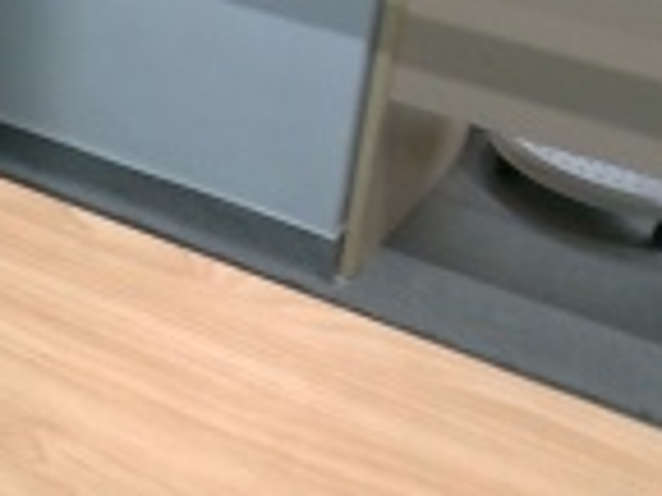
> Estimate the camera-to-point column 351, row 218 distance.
about 5.5 ft
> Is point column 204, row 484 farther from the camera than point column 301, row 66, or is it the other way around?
point column 301, row 66
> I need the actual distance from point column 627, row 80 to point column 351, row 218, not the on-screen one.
about 1.5 ft
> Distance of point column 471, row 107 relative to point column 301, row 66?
about 0.9 ft
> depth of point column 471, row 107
about 5.1 ft
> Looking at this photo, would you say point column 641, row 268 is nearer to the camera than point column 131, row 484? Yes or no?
no
